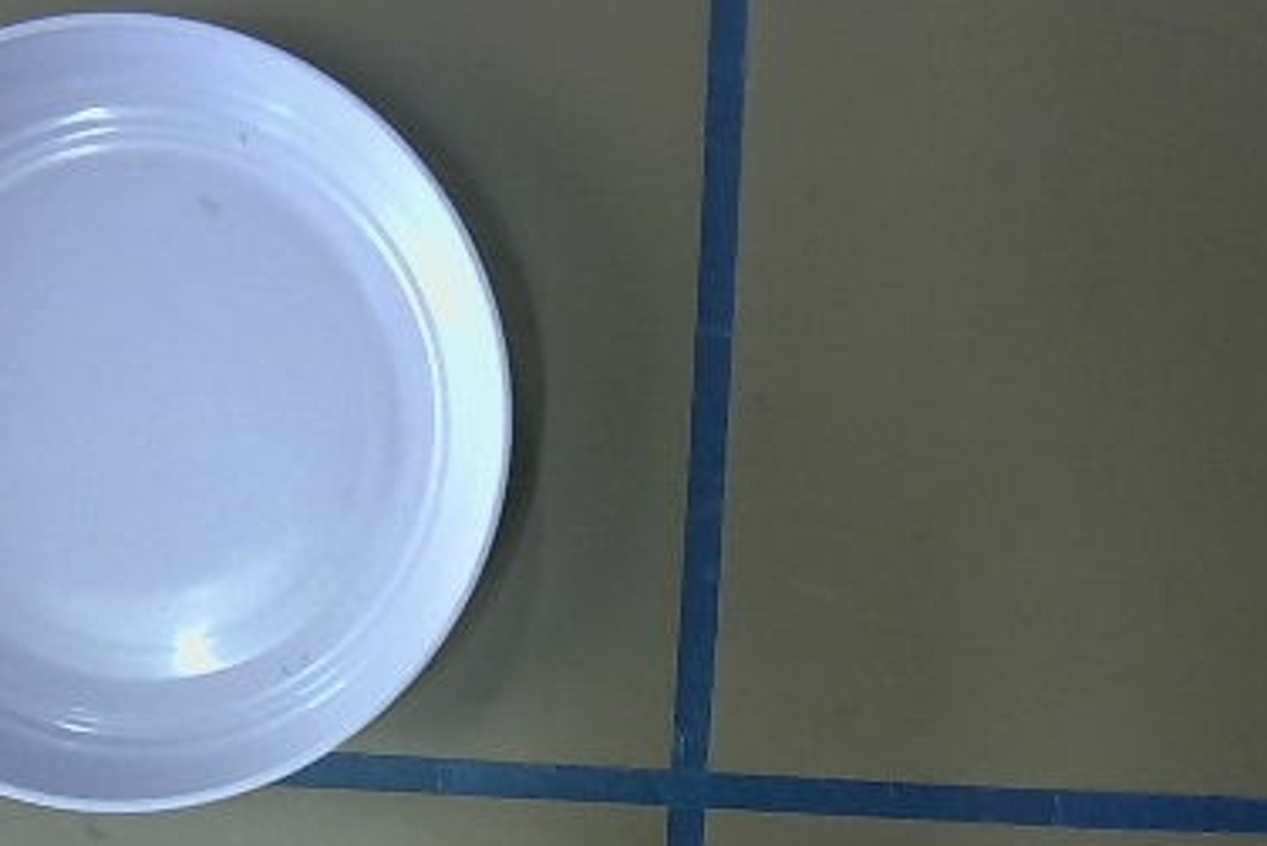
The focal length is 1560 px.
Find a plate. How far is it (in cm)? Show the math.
Position in the image: (112, 372)
Edges: (114, 15), (114, 807)
Size in pixels = 807 - 15 = 792 px
Real size: about 19.6 cm
Depth = focal length * real size / size in pixels = 1560 * 19.6 / 792 = 38.6 cm
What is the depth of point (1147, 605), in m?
0.408
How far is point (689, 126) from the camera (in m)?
0.405
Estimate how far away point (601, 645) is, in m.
0.411
